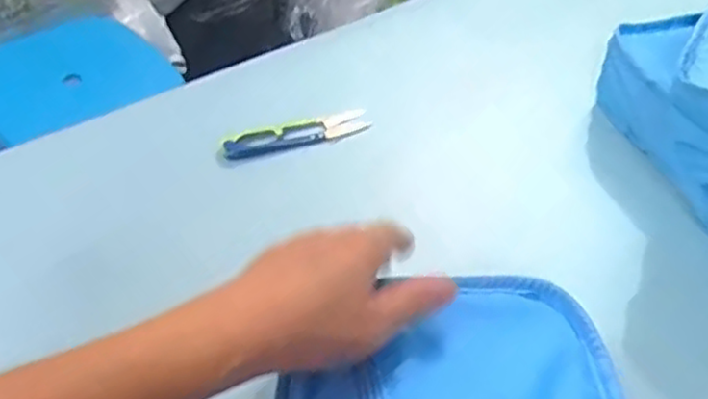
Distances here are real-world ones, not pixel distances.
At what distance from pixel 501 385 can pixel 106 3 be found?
3.558 ft

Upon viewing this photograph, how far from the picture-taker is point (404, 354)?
0.343 meters

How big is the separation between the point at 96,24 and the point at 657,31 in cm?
80.2

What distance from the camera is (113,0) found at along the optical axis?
122.8cm

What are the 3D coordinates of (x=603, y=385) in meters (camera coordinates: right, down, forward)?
(0.125, 0.092, 0.357)

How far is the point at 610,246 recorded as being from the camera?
0.508 metres

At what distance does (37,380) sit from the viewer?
0.295 m

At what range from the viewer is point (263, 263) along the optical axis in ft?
1.101

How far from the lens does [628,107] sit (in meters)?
0.564

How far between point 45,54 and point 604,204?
2.794 ft

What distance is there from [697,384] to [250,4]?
131.2cm

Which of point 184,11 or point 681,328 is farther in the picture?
point 184,11

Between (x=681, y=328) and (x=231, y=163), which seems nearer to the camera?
(x=681, y=328)

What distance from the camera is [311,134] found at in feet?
1.813

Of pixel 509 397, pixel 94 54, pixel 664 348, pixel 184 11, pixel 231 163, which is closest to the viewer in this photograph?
pixel 509 397

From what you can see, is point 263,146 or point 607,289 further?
point 263,146

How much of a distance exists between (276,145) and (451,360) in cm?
25.5

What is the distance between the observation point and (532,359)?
35.7cm

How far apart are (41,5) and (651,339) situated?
3.292 feet

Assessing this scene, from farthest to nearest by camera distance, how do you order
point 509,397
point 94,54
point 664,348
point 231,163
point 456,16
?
point 94,54 > point 456,16 > point 231,163 > point 664,348 > point 509,397

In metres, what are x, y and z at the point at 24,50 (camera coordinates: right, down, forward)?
(-0.479, -0.216, 1.042)

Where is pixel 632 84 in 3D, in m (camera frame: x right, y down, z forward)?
(0.217, -0.090, 0.557)

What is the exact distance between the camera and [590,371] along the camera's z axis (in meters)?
0.360
